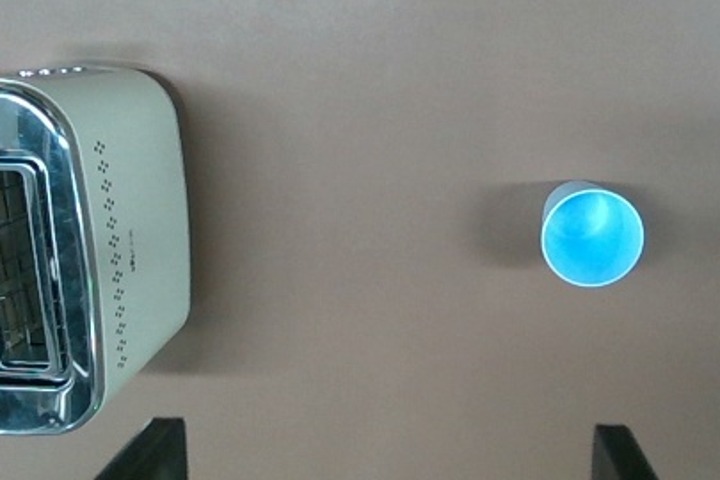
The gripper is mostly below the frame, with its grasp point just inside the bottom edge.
> Relative to the gripper's current aim, how far over and up or down is the toaster at <56, 162>? Roughly is fine.
Left 231 mm, up 63 mm.
> With 200 mm more along my pointing direction, would I still be short of the light-blue cup at <592, 237>?
Yes.
> From the fingertips, how far forward (along the gripper axis) is the toaster at <56, 162>? Roughly is fine.
278 mm.
> What side-to-side motion aligns the claw with the light-blue cup at <592, 237>? Roughly is fine.
Right 144 mm.
